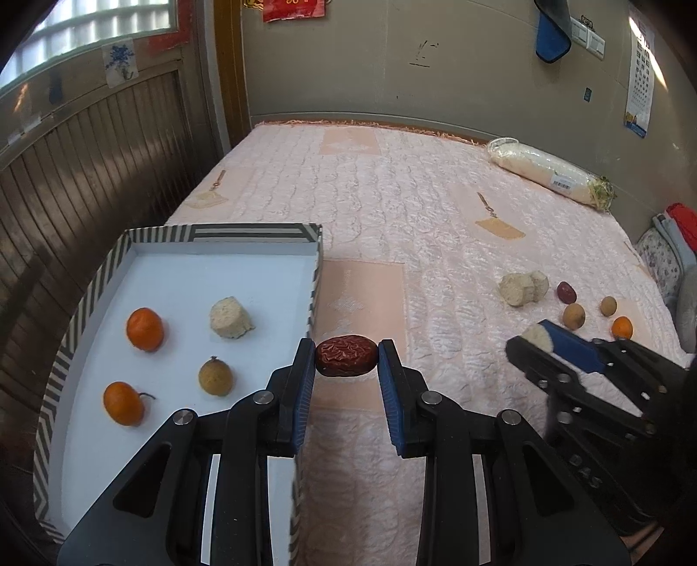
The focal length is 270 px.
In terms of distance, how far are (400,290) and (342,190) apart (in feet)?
0.55

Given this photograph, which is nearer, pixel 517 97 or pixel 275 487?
pixel 275 487

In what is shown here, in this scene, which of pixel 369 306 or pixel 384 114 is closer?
pixel 369 306

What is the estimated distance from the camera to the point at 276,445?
65mm

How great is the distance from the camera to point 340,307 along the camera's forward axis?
0.21m

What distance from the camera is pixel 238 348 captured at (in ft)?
0.60

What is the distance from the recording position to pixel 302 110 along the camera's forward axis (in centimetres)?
61.7

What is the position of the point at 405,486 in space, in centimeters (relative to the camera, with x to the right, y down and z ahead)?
(3.7, 12.3, 12.6)

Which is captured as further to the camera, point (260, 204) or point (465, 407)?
point (260, 204)

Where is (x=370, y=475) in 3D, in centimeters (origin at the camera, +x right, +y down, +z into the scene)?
(1.5, 11.5, 13.1)

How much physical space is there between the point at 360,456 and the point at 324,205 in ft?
0.84

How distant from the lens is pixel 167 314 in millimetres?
195

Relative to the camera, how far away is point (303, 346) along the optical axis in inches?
4.35

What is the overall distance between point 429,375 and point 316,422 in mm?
84

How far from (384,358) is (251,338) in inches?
4.70

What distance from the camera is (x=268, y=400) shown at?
2.98 inches

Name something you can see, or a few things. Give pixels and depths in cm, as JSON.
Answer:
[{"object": "red date", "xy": [346, 355], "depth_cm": 11.1}, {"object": "striped tray", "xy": [253, 233], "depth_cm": 22.5}]

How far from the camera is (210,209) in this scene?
296mm
